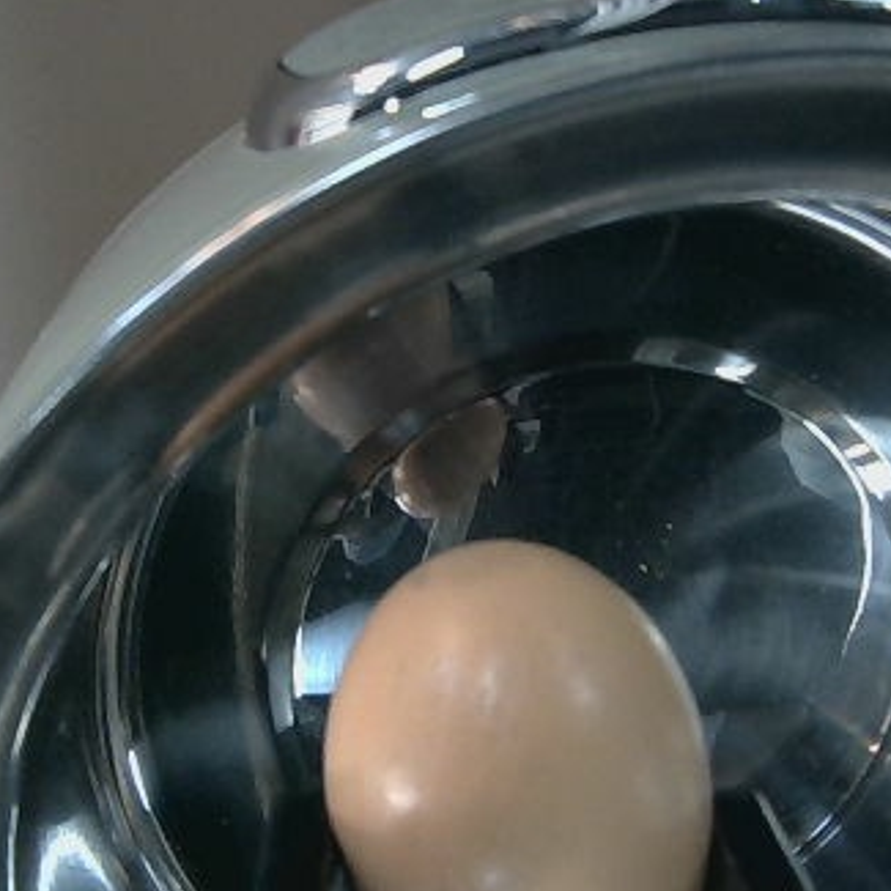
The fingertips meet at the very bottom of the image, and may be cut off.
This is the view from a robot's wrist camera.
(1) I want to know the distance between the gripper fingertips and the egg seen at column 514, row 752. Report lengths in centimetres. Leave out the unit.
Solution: 3.1
